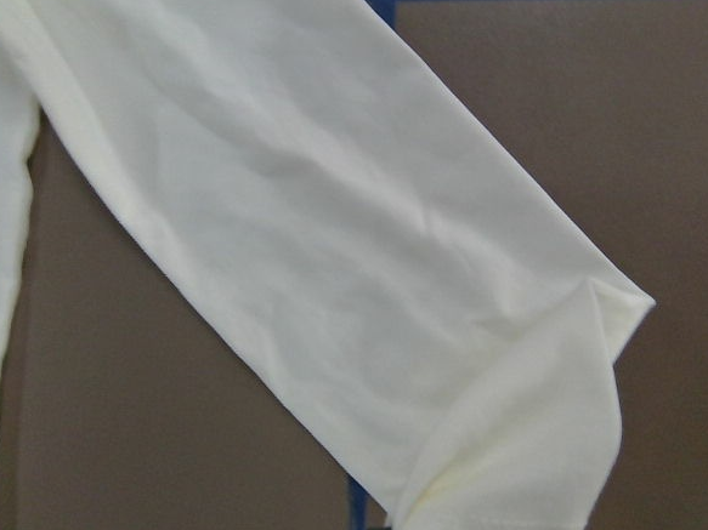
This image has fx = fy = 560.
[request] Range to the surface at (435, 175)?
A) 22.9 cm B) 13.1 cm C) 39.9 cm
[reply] A)
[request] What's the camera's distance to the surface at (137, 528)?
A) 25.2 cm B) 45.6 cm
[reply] A)
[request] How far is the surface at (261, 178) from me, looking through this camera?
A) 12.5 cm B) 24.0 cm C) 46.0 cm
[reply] B)
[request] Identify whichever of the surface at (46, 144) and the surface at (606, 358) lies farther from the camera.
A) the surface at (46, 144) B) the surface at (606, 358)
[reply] A)
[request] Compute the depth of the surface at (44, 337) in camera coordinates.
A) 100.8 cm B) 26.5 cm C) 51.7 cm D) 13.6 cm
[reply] B)
